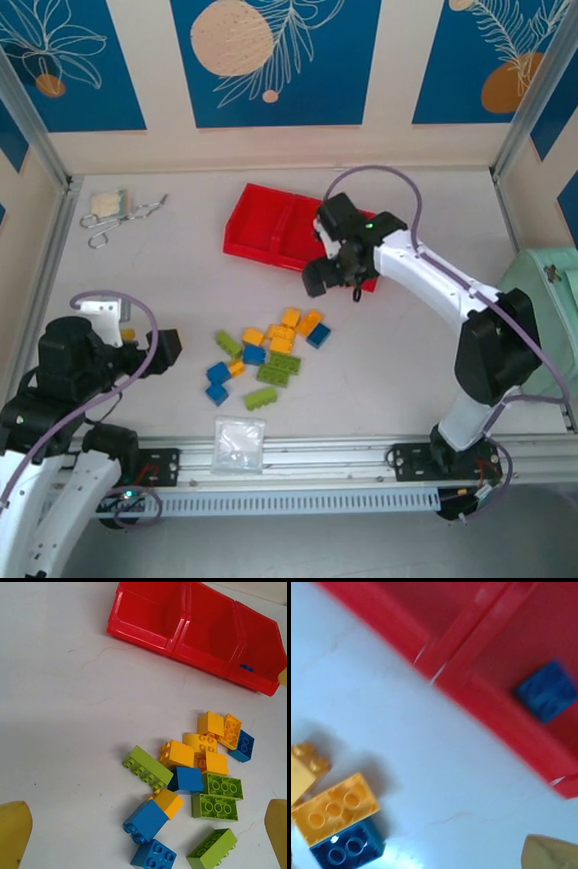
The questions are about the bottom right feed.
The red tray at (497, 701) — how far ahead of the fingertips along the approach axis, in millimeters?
91 mm.
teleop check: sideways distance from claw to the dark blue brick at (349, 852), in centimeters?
Left by 4 cm.
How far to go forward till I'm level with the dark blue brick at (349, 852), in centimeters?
8 cm.
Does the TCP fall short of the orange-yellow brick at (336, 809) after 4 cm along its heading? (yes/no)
Yes.
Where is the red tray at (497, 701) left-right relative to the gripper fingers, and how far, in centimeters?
Right by 5 cm.
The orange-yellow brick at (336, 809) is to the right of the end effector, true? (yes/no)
No.
